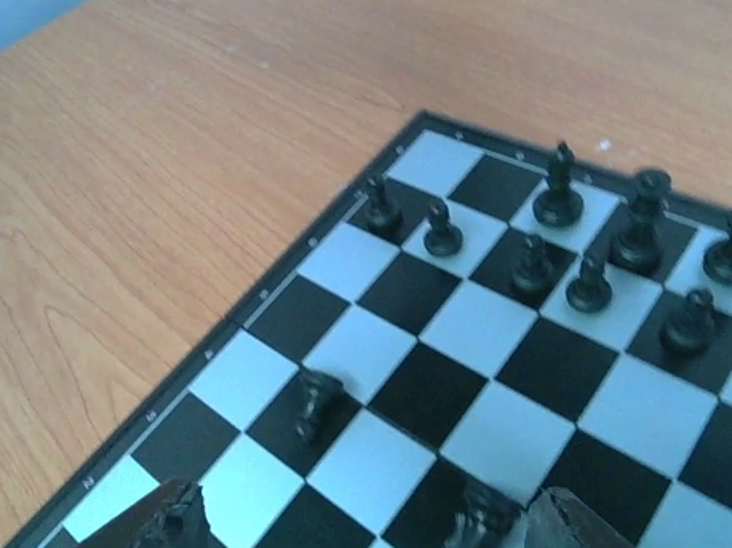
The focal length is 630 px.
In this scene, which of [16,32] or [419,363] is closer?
[419,363]

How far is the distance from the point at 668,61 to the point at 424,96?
0.124 metres

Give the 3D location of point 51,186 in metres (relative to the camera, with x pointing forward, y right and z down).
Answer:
(0.365, -0.183, -0.051)

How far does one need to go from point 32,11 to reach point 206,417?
1.527 feet

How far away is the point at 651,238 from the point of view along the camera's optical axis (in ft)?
0.729

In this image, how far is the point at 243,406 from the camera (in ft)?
0.749

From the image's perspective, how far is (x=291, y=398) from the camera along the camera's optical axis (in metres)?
0.226

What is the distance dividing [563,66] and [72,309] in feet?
0.912

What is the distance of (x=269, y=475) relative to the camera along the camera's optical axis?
8.26 inches

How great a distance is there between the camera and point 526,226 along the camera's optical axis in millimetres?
251

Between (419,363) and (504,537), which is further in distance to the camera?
(419,363)

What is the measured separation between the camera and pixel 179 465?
219 mm

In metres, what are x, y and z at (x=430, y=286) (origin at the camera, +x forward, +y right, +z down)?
(0.243, 0.025, 0.005)

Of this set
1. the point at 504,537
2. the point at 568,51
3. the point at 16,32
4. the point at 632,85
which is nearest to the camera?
the point at 504,537

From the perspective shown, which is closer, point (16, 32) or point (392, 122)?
point (392, 122)

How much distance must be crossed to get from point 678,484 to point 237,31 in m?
0.378

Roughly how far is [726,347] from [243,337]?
173 mm

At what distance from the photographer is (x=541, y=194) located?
0.816 feet

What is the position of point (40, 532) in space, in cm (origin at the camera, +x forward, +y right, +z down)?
(21.5, -11.5, 9.1)

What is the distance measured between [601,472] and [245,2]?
0.395 metres

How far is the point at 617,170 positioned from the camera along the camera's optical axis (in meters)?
0.281

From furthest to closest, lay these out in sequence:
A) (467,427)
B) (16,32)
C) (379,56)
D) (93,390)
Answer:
(16,32)
(379,56)
(93,390)
(467,427)

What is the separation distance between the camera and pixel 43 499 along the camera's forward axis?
0.241 m
